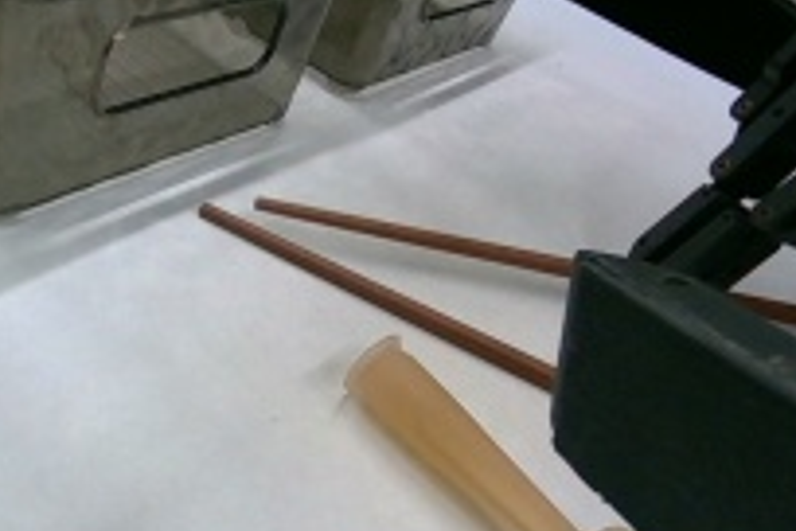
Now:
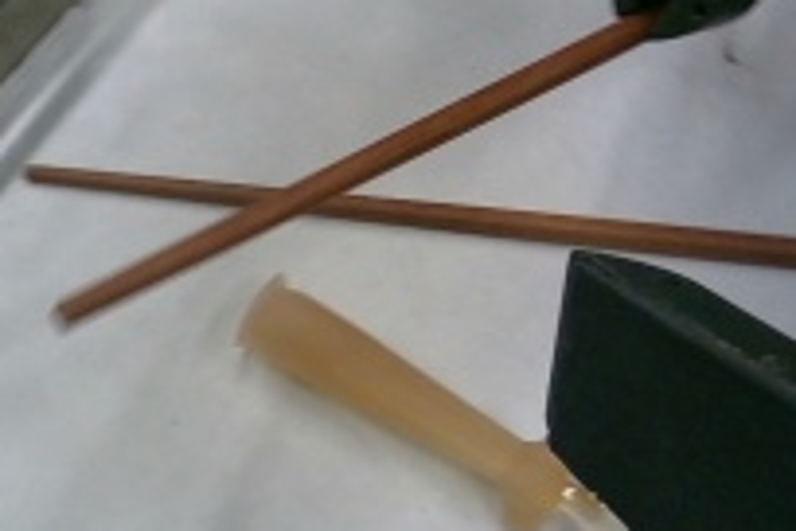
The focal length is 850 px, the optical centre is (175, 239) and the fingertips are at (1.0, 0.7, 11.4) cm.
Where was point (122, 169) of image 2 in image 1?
[276, 232]
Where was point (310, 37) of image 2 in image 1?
[445, 214]
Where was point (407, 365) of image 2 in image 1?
[490, 444]
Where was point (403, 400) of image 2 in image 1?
[480, 468]
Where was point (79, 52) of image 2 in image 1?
[262, 154]
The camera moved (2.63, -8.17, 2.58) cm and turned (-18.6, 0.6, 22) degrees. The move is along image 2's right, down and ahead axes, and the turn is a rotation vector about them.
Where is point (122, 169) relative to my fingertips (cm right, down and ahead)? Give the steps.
Same point in image 1: (276, 232)
Lens distortion: small
Without the rotation = (276, 232) rotated by (18.6, -0.6, -22) degrees = (208, -87)
Disparity in y = -87 - 169 = -256 px
Pixels from centre = -87 - 239 = -326 px
Depth = (focal length * move down - pixels from centre * move ahead) / disparity = (850 * (-8.17) - (-326) * 2.58) / (-256) = (-6944.5 - (-841.08)) / (-256) = -6103.42 / (-256) = 23.8 cm
Right of the camera = (x - centre x) * depth / focal length = (122 - 175) * 23.8 / 850 = -1.5 cm
Down from the camera = (y - centre y) * depth / focal length = (169 - 239) * 23.8 / 850 = -2.0 cm
From the fingertips = (right, down, depth) - fingertips = (-1.5, -2.0, 23.8) - (1.0, 0.7, 11.4) = (-2.5, -2.7, 12.4) cm
Between the fingers? no
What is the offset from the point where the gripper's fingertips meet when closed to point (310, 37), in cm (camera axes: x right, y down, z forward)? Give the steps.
Same point in image 1: (445, 214)
Lens distortion: small
Without the rotation = (445, 214) rotated by (18.6, -0.6, -22) degrees = (371, -178)
Disparity in y = -178 - 37 = -215 px
Pixels from centre = -178 - 239 = -417 px
Depth = (focal length * move down - pixels from centre * move ahead) / disparity = (850 * (-8.17) - (-417) * 2.58) / (-215) = (-6944.5 - (-1075.86)) / (-215) = -5868.64 / (-215) = 27.3 cm
Right of the camera = (x - centre x) * depth / focal length = (310 - 175) * 27.3 / 850 = 4.3 cm
Down from the camera = (y - centre y) * depth / focal length = (37 - 239) * 27.3 / 850 = -6.5 cm
From the fingertips = (right, down, depth) - fingertips = (4.3, -6.5, 27.3) - (1.0, 0.7, 11.4) = (3.3, -7.2, 15.9) cm
Between the fingers? no
